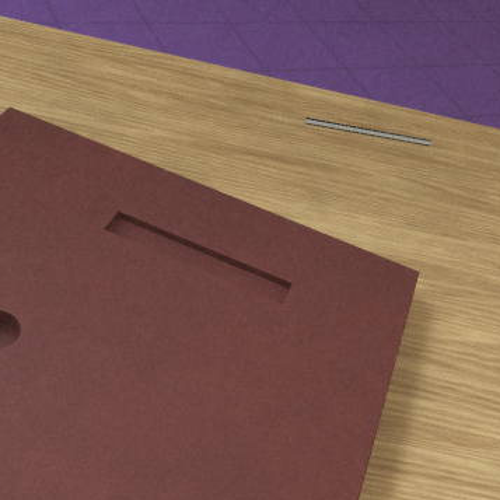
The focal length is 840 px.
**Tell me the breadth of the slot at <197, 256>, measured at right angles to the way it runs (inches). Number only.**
0.6

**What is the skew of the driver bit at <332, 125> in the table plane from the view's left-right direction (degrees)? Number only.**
2

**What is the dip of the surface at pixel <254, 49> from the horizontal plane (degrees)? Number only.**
0

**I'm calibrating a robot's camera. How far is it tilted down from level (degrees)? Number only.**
40

